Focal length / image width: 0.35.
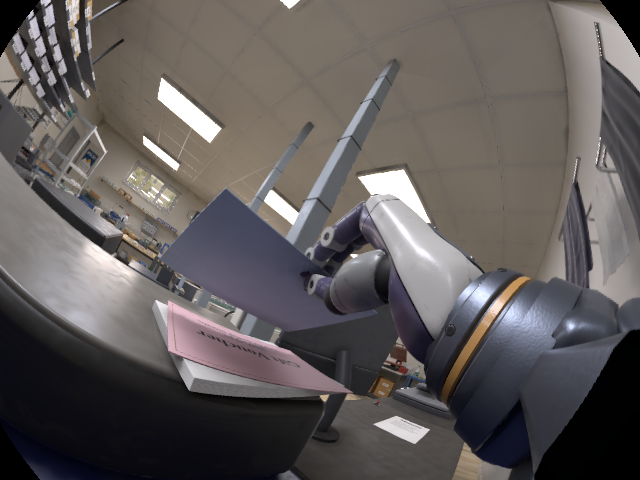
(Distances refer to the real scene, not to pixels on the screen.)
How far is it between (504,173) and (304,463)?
2197 millimetres

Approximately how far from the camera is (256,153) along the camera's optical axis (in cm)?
277.4

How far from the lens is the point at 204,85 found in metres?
1.836

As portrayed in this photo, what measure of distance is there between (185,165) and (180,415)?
528.7 cm

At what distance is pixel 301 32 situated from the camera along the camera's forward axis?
108.5 cm

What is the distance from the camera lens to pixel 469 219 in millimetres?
2100

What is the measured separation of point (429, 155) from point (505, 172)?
71.2 centimetres

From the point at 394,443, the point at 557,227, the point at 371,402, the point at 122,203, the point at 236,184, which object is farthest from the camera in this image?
the point at 122,203

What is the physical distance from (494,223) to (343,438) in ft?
8.089

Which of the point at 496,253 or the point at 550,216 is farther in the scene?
the point at 496,253

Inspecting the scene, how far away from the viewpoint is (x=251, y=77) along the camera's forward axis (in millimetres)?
1611

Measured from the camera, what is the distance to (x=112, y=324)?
105 mm

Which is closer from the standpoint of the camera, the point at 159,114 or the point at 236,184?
the point at 159,114

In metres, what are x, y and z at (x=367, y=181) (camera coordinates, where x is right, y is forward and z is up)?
(0.511, 2.299, 0.630)

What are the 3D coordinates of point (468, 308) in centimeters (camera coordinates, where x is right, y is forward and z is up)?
(4.5, 5.5, -2.1)

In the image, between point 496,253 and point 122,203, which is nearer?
point 496,253

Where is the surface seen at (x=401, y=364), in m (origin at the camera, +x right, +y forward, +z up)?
(1.801, 4.150, -2.750)

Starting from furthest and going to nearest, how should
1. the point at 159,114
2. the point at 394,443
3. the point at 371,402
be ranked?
1. the point at 159,114
2. the point at 371,402
3. the point at 394,443

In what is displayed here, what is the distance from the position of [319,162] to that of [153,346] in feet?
8.289

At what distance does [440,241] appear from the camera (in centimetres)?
8.6

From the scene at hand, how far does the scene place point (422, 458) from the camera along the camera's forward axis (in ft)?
1.421

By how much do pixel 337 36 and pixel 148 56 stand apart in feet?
8.020

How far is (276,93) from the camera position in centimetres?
172.3
